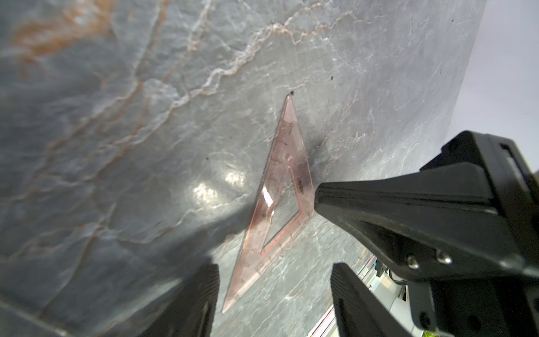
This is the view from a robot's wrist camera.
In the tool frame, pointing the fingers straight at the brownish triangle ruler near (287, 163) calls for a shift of 1 cm to the right and 4 cm up.
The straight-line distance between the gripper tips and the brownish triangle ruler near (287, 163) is 6 cm.
